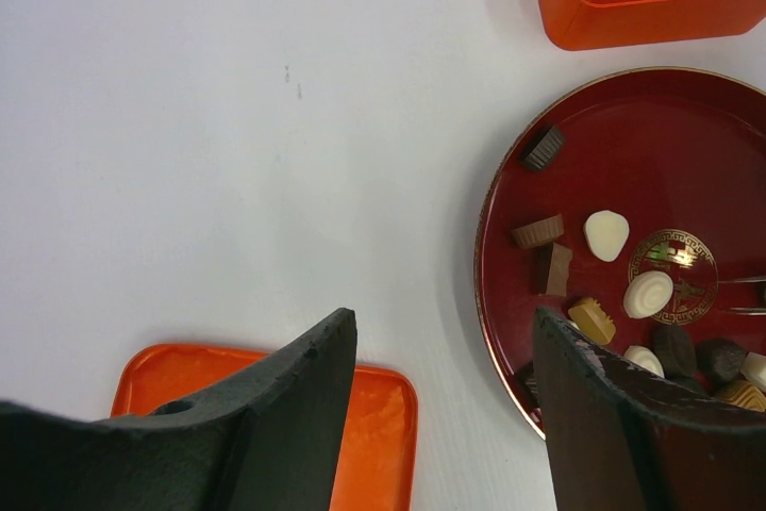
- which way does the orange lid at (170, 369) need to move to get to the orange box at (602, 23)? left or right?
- right
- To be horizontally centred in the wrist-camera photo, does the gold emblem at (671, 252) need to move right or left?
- left
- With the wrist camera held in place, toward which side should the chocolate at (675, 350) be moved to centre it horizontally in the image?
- left
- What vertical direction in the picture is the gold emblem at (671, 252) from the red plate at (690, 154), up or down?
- down
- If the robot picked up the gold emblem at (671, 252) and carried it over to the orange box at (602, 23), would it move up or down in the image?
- up
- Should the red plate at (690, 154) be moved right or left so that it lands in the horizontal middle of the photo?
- left
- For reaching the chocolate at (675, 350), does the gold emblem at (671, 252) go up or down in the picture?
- down
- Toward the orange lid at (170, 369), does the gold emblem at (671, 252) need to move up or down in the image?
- down
